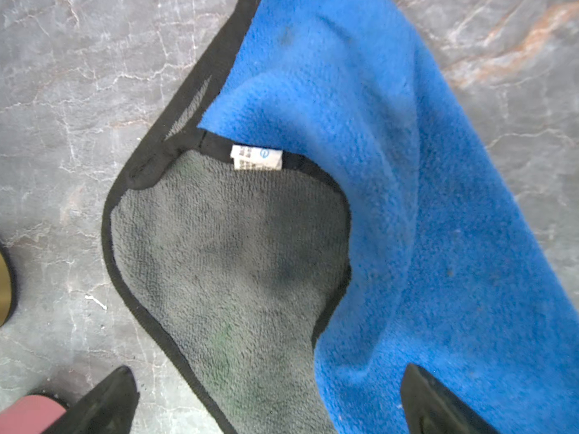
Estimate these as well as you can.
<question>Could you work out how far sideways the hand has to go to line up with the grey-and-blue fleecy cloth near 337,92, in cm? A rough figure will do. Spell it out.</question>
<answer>right by two centimetres</answer>
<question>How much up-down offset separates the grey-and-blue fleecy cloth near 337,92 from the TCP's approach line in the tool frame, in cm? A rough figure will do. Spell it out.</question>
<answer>up by eight centimetres</answer>
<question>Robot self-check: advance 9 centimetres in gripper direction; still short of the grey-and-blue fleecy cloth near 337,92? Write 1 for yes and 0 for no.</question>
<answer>0</answer>
